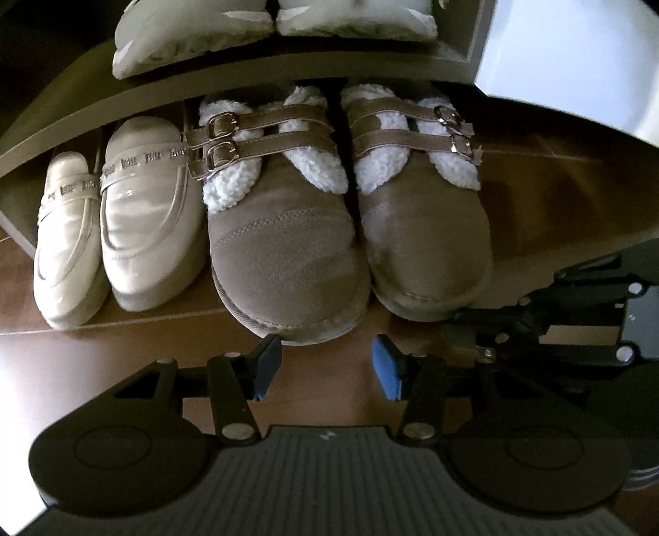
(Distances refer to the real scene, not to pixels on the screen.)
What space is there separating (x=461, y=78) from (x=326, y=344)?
0.602 ft

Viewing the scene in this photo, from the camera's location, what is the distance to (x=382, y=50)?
5.11 inches

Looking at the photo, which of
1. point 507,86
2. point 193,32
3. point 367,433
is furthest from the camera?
point 507,86

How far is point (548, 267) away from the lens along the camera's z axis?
0.691ft

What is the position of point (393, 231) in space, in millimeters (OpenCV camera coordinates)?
(35, -23, 166)

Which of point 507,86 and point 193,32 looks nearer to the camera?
point 193,32

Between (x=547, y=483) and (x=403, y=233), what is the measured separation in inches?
5.62

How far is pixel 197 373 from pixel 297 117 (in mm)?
142

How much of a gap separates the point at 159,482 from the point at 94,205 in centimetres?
20.6

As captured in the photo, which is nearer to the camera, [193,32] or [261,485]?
[261,485]

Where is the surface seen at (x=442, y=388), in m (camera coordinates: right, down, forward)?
(0.032, 0.033, 0.080)

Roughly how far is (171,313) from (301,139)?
14.1cm

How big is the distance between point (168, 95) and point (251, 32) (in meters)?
0.054

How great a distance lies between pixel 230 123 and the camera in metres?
0.153

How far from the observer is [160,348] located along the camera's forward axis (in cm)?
17.9

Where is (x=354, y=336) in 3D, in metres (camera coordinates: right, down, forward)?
(0.015, 0.039, 0.185)

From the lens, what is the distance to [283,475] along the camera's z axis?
47mm

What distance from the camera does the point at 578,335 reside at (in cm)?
18.6

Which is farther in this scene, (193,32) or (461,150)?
(461,150)

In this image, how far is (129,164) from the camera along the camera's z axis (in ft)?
0.515

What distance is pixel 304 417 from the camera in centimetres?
16.5

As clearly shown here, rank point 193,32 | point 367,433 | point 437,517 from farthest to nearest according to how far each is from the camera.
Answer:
point 193,32, point 367,433, point 437,517

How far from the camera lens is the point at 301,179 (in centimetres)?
16.3
